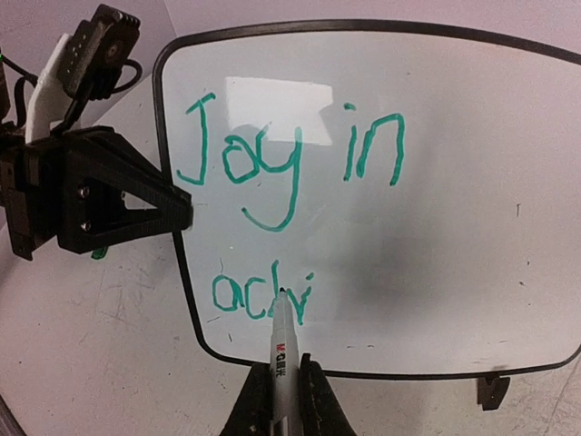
Depth to the spot at pixel 212,54, please. Use millimeters.
134 millimetres
Estimate how far from the lens the spot at pixel 271,78 is. Use millimeters.
134 millimetres
If you measured straight from the spot at pixel 194,250 to the spot at pixel 190,112 with a ruler, what would you get (millimeters)?
81 millimetres
Tell me the distance from the camera to the spot at pixel 190,112. Use millimeters.
148 millimetres
